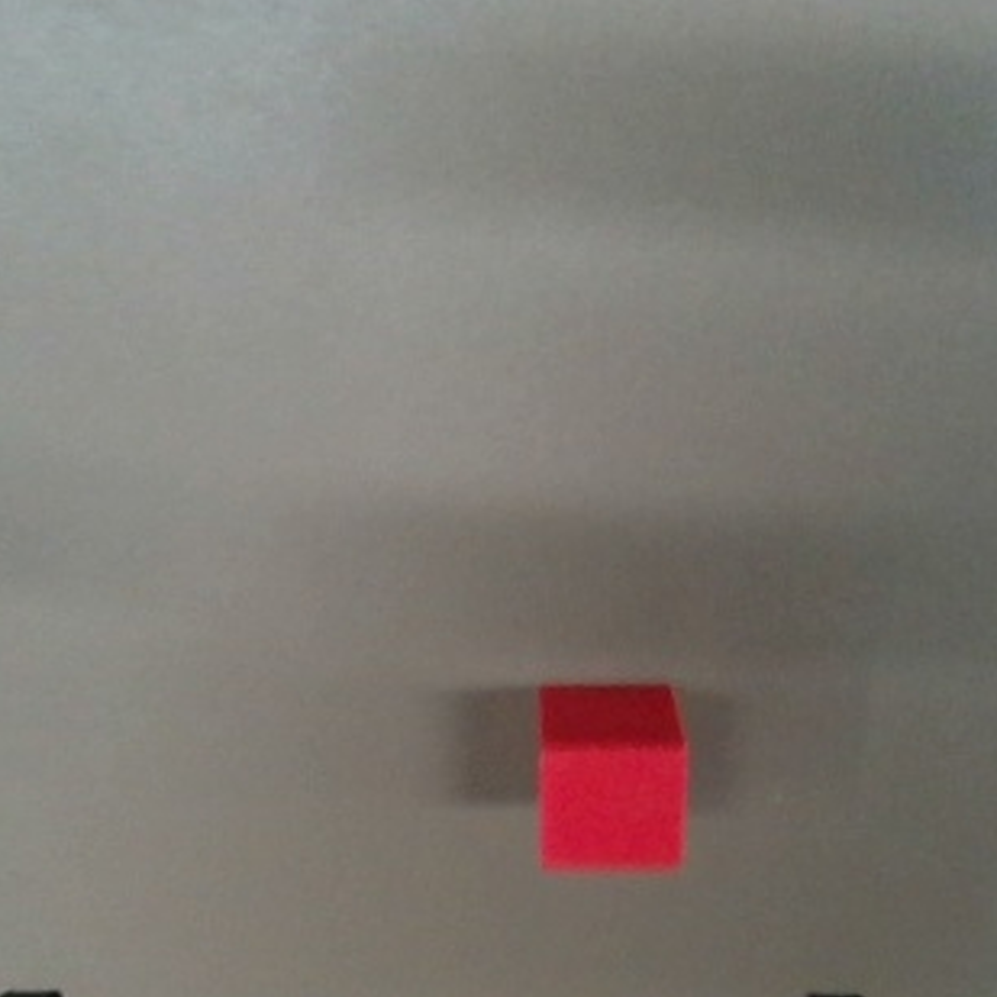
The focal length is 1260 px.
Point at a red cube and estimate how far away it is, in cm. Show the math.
Location: (611, 734)
Edges: (613, 688), (613, 869)
Span in pixels = 869 − 688 = 181 px
Physical span ≈ 4.4 cm
Distance = focal length × physical span ÷ span in pixels = 1260 × 4.4 ÷ 181 = 30.6 cm
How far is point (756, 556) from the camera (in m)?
0.302
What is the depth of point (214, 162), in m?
0.268
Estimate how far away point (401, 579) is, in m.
0.304
